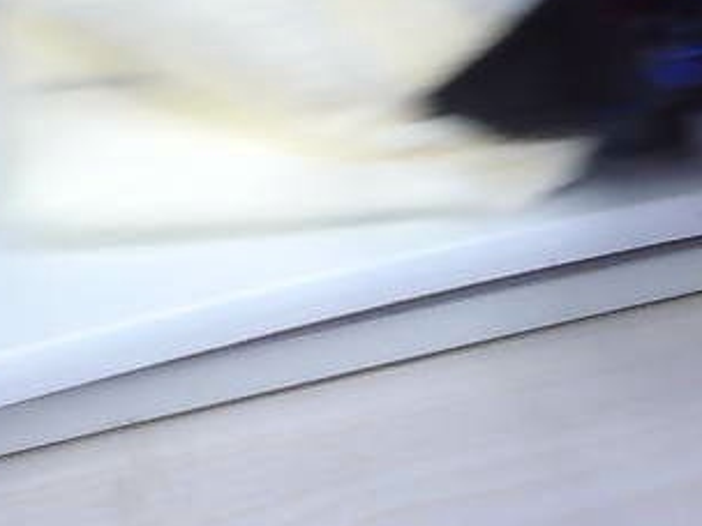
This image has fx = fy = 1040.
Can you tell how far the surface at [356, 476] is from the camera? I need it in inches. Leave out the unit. 11.5
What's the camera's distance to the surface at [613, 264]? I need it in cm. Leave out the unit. 33.8
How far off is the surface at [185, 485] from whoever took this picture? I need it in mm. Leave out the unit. 284
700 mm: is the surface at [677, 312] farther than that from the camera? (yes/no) no
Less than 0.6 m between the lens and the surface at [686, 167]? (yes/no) yes
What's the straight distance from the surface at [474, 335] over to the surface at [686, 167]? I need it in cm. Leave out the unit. 8.8
